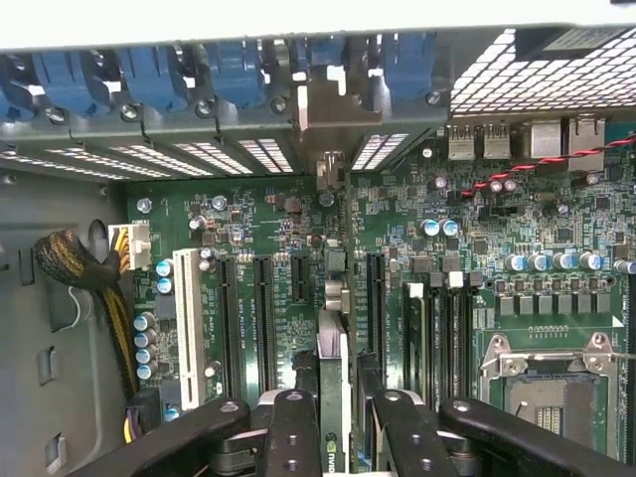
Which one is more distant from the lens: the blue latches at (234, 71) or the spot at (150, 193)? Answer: the spot at (150, 193)
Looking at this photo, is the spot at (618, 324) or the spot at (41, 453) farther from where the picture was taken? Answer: the spot at (618, 324)
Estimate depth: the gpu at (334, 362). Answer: 13.8cm
